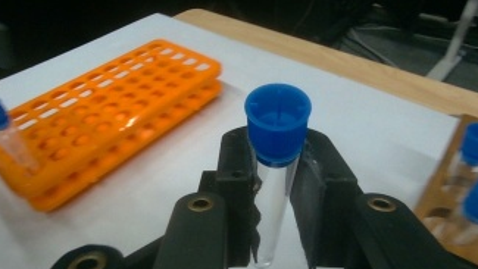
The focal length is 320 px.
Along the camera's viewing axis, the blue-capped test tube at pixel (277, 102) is 7.1 cm out.
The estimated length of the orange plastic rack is 23.8 cm.
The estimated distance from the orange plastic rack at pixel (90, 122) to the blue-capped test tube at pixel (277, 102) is 28.9 cm.
